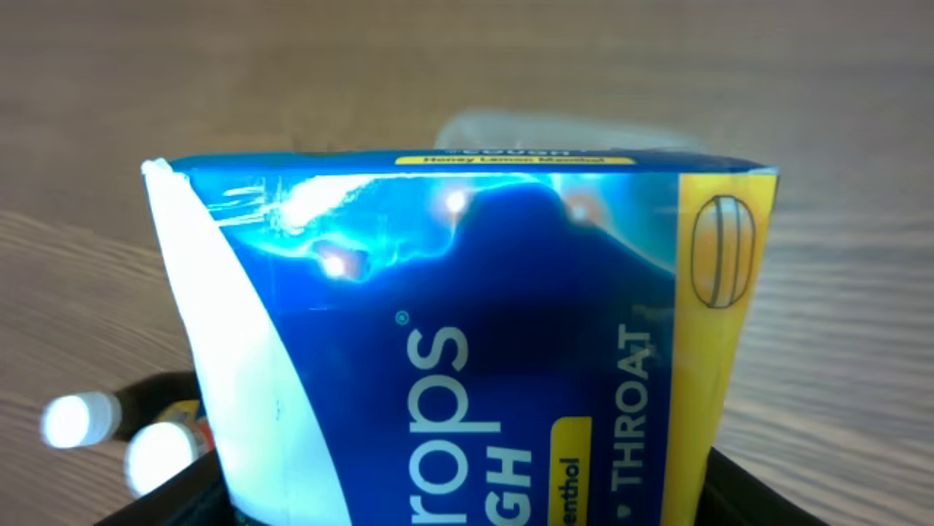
With 31 centimetres more along my pointing direction, would I still be short of the white cap at (82,415)?
No
The gripper must shift which way to line up with the white cap at (82,415), left or right?
Left
